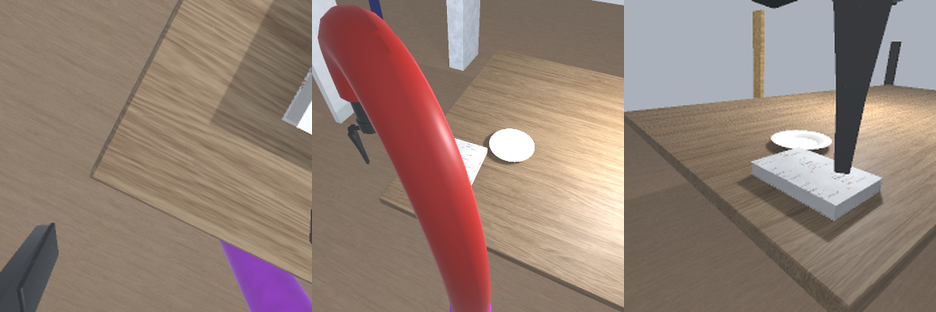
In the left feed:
[request] please estimate depth for the spot at pixel (132, 154)
Report lengths in centimetres.
[reply] 26.6
[request] Ranking the spot at pixel (86, 126) and the spot at pixel (144, 192) by distance from the camera, which comes out farther?
[reply] spot at pixel (86, 126)
[request] Tell me how far into the scene the spot at pixel (18, 81) sits, measured from the camera. Report lengths in centimetres.
[reply] 105.4
[request] Now determine: the spot at pixel (119, 200) or the spot at pixel (291, 157), which is farther from the camera?
[reply] spot at pixel (119, 200)
[request] Depth of the spot at pixel (66, 179) from the viewer? Report lengths in centimetres.
[reply] 113.6
[request] Please compute the straight-line distance between the spot at pixel (132, 154) and the spot at pixel (144, 192). Report lengths in centimetres.
[reply] 2.9
